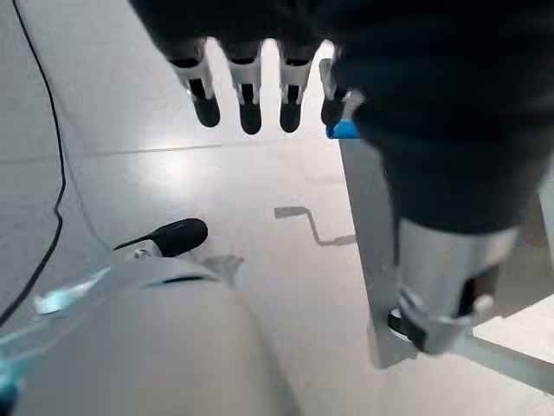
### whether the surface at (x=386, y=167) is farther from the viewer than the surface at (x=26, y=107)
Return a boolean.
false

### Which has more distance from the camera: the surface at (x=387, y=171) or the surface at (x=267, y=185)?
the surface at (x=267, y=185)

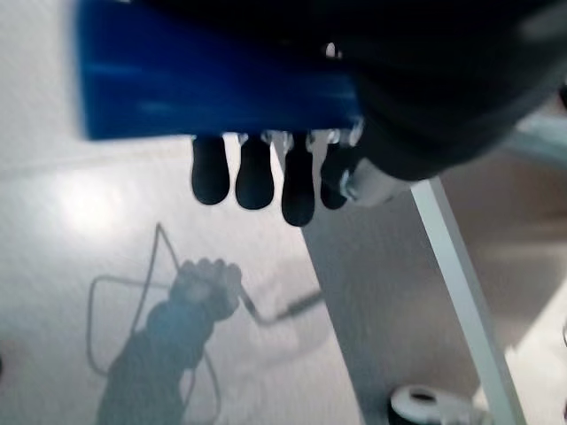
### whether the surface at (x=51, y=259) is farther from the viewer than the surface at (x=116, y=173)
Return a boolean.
false

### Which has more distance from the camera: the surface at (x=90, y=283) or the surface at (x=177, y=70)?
the surface at (x=90, y=283)

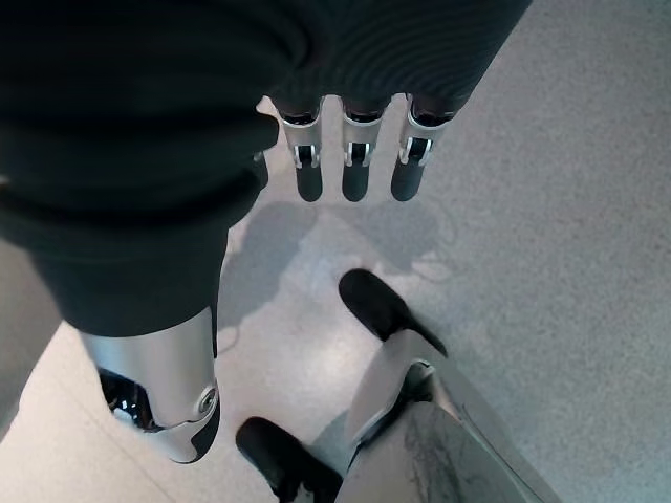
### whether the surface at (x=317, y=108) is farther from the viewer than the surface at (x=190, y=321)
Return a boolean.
false

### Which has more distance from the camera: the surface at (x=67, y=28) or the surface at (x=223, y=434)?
the surface at (x=223, y=434)

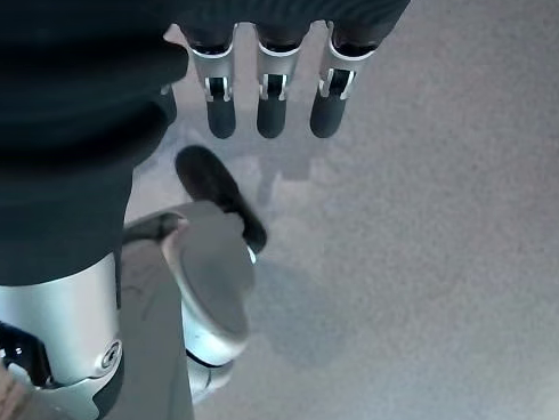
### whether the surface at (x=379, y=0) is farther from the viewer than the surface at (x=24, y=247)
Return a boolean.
true

